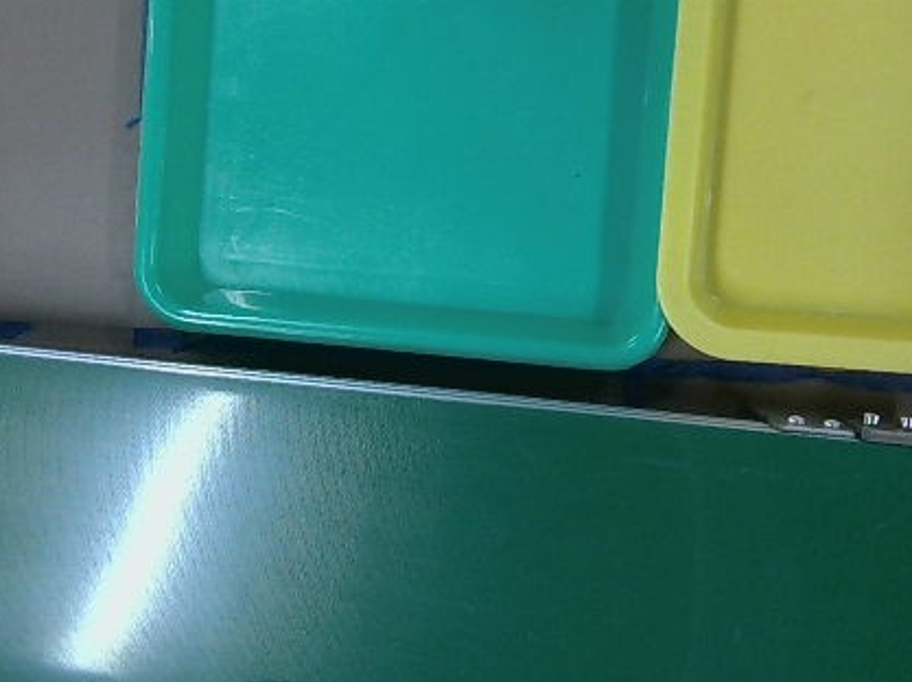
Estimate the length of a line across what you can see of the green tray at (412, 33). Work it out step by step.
Actual size ~ 24.1 cm
Opposite edges: (148, 63), (668, 90)
Apparent size = sqrt((668 - 148)**2 + (90 - 63)**2) = 521 px
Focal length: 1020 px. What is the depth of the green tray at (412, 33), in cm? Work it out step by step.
Depth = focal length * actual size / apparent size = 1020 * 24.1 / 521 = 47.2 cm
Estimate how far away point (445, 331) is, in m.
0.473
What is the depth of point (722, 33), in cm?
46.8
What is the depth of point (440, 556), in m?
0.432
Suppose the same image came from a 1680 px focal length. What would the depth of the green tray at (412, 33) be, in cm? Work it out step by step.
Depth = focal length * actual size / apparent size = 1680 * 24.1 / 521 = 77.7 cm
